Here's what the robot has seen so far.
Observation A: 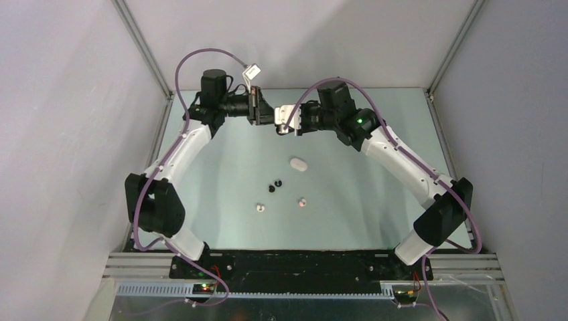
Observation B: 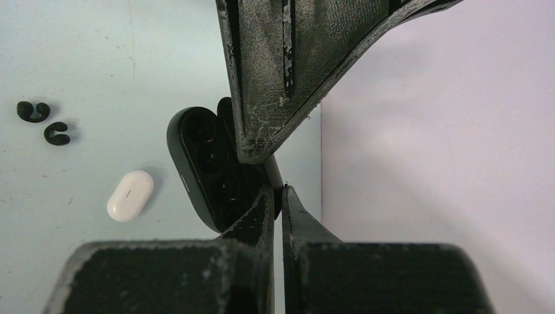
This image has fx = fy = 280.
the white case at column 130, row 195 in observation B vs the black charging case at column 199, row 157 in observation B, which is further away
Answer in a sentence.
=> The white case is the more distant one.
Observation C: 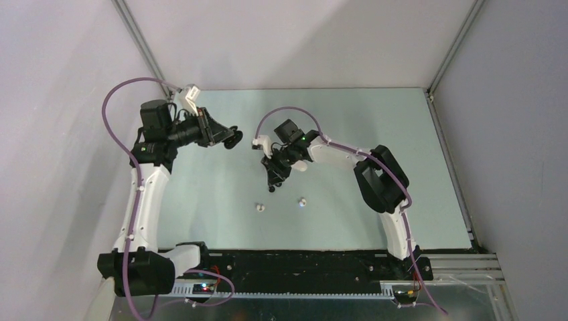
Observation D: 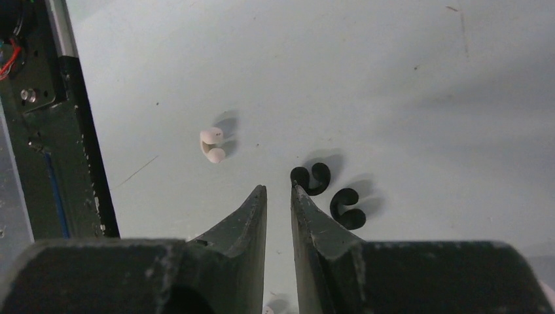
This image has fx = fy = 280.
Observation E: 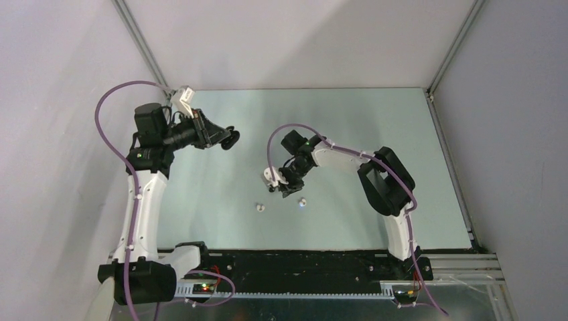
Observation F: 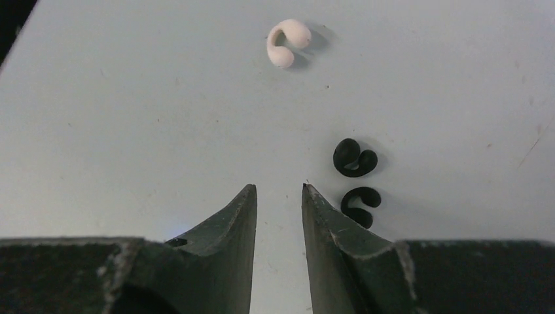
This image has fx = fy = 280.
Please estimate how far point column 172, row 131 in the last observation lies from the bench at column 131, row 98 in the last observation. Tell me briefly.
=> Approximately 3.1 centimetres.
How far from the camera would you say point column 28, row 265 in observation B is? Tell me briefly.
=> Approximately 29.9 centimetres.
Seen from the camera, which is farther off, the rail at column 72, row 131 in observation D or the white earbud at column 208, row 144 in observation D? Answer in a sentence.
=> The rail is more distant.
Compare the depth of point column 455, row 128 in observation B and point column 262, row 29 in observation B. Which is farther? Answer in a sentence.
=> Point column 455, row 128 in observation B is the farther one.
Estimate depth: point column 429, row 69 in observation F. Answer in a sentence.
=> I'd estimate 17.8 centimetres.
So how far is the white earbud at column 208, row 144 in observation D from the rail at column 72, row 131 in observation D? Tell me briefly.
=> Close to 16.6 centimetres.
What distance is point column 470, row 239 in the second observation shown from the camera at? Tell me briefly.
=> 43.6 centimetres from the camera.
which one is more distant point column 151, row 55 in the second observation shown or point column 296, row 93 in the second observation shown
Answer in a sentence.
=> It's point column 151, row 55 in the second observation shown.
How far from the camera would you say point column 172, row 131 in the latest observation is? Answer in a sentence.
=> I'd say 17.4 centimetres.
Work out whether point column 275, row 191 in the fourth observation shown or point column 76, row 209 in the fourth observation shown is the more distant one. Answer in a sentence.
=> I think point column 76, row 209 in the fourth observation shown.
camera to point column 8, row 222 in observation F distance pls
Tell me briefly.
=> Roughly 17.5 centimetres from the viewpoint.
